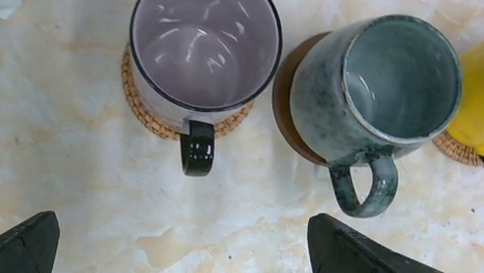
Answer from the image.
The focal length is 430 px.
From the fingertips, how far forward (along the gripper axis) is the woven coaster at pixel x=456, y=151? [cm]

Close to 16.0 cm.

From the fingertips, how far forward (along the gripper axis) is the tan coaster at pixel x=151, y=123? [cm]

Close to 15.4 cm.

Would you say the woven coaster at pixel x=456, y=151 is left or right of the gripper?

Right, no doubt.

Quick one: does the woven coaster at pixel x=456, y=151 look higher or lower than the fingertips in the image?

In the image, the woven coaster at pixel x=456, y=151 appears higher than the fingertips.

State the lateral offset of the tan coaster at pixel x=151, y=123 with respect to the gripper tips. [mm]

Close to 25 mm to the left.

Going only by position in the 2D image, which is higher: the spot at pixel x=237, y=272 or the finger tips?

The finger tips are higher in the 2D image.

